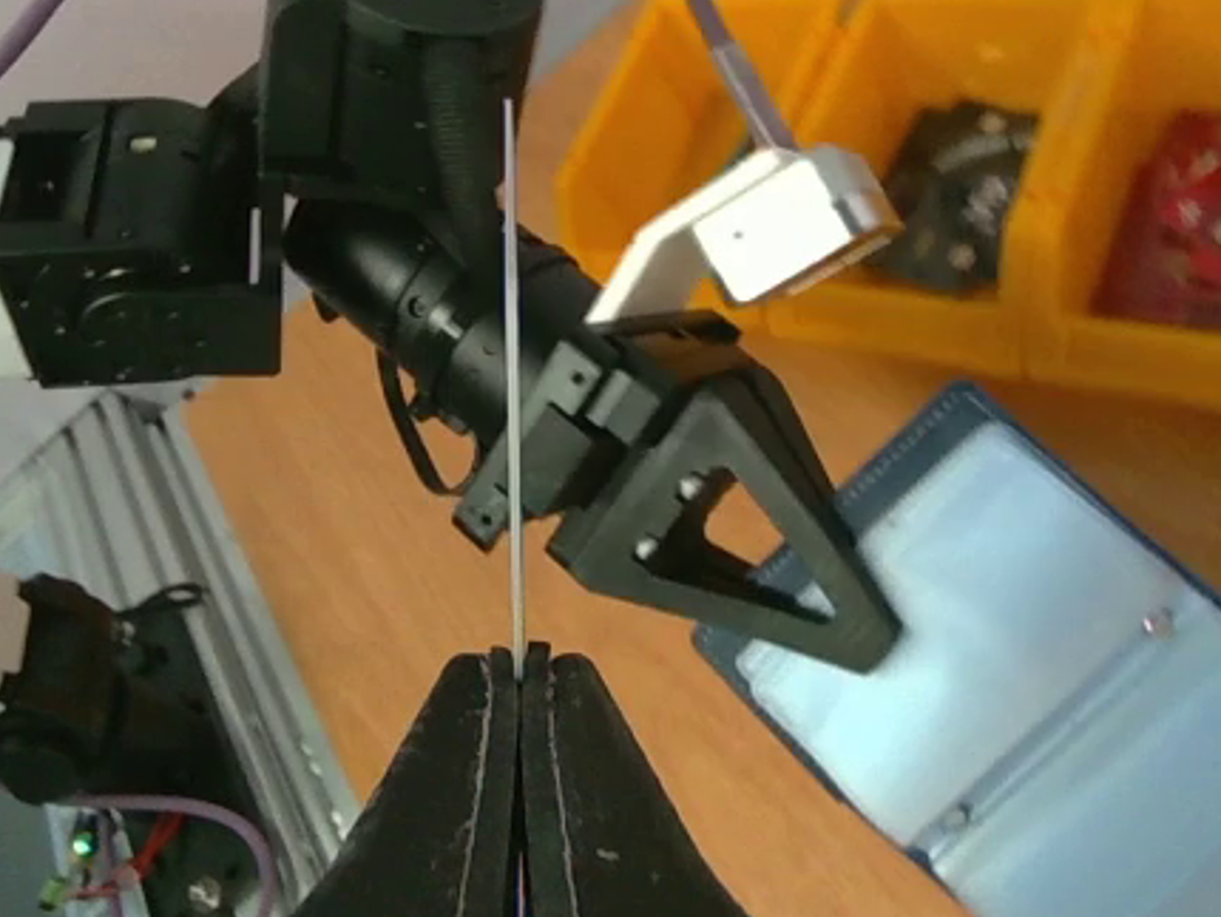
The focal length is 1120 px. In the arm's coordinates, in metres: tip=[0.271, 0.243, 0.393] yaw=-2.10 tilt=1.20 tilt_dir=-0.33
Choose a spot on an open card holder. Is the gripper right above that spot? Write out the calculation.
Open card holder: at (1088, 705)
Going straight down, the gripper lands at: (518, 711)
Error right in the image ≈ 0.045 m
Error up in the image ≈ 0.061 m
Image right, in the arm's axes = (cos(yaw), sin(yaw)) = (cos(-2.10), sin(-2.10)) = (-0.505, -0.863)
Image up, in the arm's axes = (-sin(yaw), cos(yaw)) = (0.863, -0.505)
Move = error right × image right + error up × image up = 0.045 × (-0.505, -0.863) + 0.061 × (0.863, -0.505) = (0.030, -0.070) m
Target = tip + move = (0.271, 0.243) + (0.030, -0.070) = (0.301, 0.173) m
Length of the move = √(0.030² + (-0.070)²) = 0.076 m
Lined up (within 0.02 m)? 0.076 ≥ 0.02, so no
